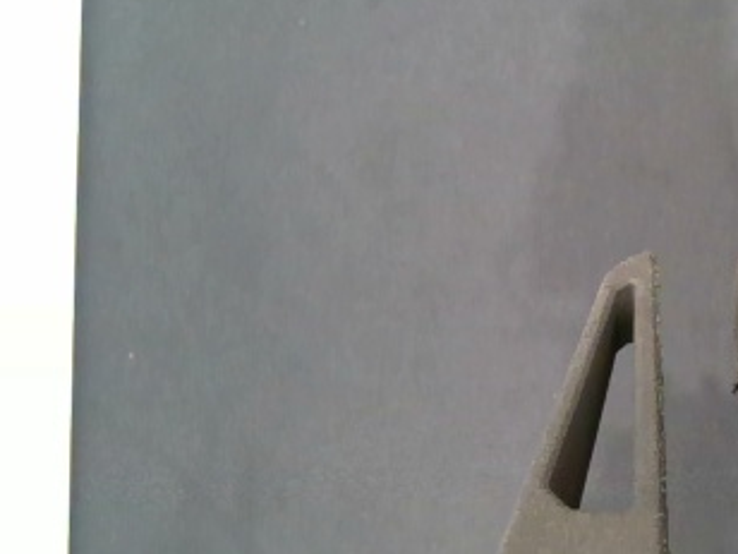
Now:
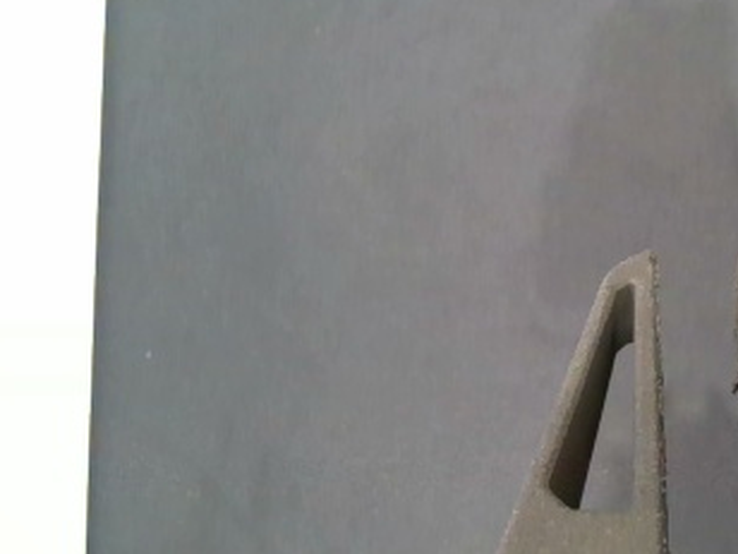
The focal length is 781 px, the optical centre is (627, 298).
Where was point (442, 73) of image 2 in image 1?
[430, 66]
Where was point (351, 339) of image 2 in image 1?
[338, 340]
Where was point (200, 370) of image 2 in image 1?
[183, 371]
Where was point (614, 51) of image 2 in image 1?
[607, 45]
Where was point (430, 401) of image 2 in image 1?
[419, 403]
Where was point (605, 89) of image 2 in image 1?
[598, 85]
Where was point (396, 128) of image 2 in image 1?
[384, 123]
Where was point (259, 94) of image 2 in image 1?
[243, 88]
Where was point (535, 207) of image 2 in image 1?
[526, 205]
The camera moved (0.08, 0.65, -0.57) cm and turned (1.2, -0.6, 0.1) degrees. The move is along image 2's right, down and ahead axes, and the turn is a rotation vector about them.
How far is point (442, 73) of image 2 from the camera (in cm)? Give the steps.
Match in image 1: (430, 66)
Lens distortion: small
Without the rotation = (430, 66) rotated by (-1.2, 0.6, -0.1) degrees = (439, 85)
Disparity in y = 85 - 73 = 12 px
Pixels from centre = 85 - 298 = -213 px
Depth = (focal length · move down - pixels from centre · move ahead) / disparity = (781 · 0.65 - (-213) · (-0.57)) / 12 = (507.65 - 121.41) / 12 = 386.24 / 12 = 32.2 cm
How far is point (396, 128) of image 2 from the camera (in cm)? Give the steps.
Match in image 1: (384, 123)
Lens distortion: small
Without the rotation = (384, 123) rotated by (-1.2, 0.6, -0.1) degrees = (394, 141)
Disparity in y = 141 - 128 = 13 px
Pixels from centre = 141 - 298 = -157 px
Depth = (focal length · move down - pixels from centre · move ahead) / disparity = (781 · 0.65 - (-157) · (-0.57)) / 13 = (507.65 - 89.49) / 13 = 418.16 / 13 = 32.2 cm
